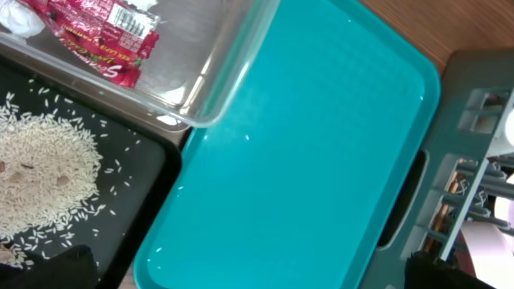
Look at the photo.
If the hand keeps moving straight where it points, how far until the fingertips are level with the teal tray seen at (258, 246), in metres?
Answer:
0.236 m along the approach axis.
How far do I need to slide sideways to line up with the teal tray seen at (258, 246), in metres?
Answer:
About 0.007 m to the right.
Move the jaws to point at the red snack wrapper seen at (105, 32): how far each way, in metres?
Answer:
Translate 0.125 m to the left and 0.040 m up.
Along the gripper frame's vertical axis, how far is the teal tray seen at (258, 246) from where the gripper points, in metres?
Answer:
For the arm to point straight at the teal tray seen at (258, 246), its up/down shift in gripper coordinates is 0.212 m down.
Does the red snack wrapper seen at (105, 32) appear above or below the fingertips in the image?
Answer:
The red snack wrapper seen at (105, 32) appears above the fingertips in the image.
